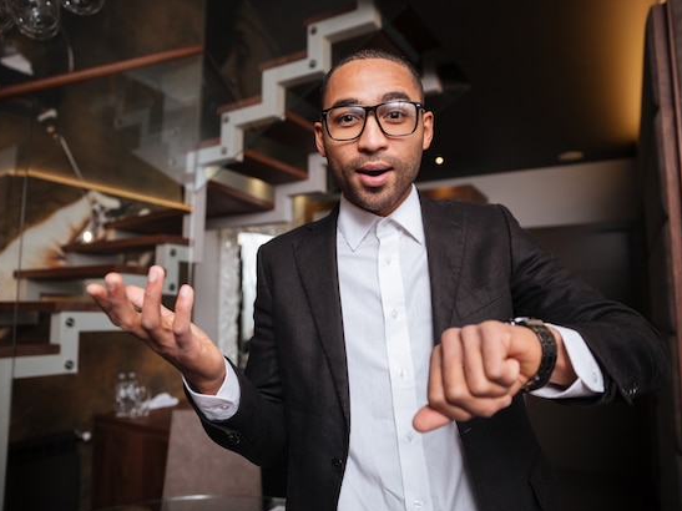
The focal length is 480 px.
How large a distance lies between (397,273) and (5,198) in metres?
2.17

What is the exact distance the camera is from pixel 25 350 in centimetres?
209

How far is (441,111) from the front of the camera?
1460 millimetres

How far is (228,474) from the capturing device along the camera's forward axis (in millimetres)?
2094

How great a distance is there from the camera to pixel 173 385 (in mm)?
3422

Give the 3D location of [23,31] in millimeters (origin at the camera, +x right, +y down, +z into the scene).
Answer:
(-1559, -1097, 2355)

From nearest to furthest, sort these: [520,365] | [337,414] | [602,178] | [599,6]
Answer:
[520,365] → [337,414] → [599,6] → [602,178]

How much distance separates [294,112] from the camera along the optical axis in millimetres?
2860

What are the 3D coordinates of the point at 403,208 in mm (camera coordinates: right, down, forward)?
(117, -88, 913)

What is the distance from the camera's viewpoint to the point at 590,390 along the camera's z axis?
1.97 feet

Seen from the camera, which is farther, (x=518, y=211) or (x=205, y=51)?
(x=205, y=51)

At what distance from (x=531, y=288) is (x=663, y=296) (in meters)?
1.06

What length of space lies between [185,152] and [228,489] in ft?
5.99

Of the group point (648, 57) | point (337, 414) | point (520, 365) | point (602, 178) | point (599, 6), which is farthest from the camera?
point (602, 178)

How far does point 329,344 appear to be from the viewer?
837 mm

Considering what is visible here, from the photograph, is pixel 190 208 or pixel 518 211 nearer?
pixel 518 211

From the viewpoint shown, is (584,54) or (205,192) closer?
(584,54)

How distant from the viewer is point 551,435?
124cm

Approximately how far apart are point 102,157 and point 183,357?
241 centimetres

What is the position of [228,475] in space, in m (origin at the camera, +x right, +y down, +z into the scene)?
(-0.49, 0.95, 2.09)

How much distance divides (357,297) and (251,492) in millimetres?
1571

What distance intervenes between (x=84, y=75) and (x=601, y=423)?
102 inches

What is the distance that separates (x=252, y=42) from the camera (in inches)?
116
